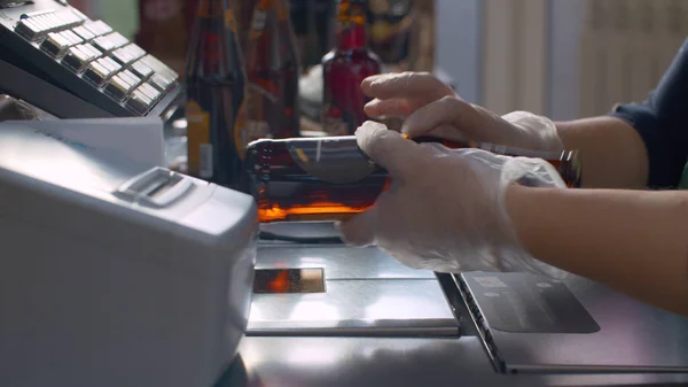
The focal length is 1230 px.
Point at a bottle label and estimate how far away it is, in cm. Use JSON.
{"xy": [330, 160], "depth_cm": 92.3}
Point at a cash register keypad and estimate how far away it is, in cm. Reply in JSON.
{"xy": [100, 57], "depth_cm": 96.7}
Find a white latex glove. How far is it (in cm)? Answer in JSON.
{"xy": [445, 204], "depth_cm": 91.2}
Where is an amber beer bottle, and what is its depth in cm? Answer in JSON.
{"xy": [342, 175], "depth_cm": 92.4}
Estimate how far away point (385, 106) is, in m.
1.213
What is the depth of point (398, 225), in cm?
92.3
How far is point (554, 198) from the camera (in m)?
0.889
